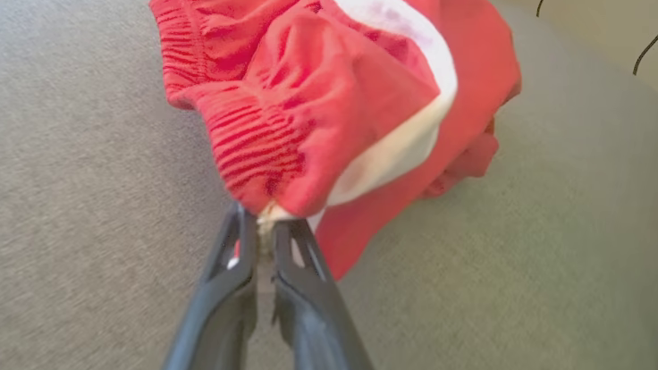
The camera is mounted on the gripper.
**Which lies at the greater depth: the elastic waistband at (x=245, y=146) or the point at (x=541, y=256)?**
I think the point at (x=541, y=256).

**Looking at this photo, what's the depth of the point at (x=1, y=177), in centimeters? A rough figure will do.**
Maybe 14 centimeters.

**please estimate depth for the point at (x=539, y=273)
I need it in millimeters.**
Looks like 238 millimeters.

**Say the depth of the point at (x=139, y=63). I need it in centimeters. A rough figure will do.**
22 centimeters or so.

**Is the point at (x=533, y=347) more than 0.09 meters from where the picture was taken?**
Yes.

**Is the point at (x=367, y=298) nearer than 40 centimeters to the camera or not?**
Yes.

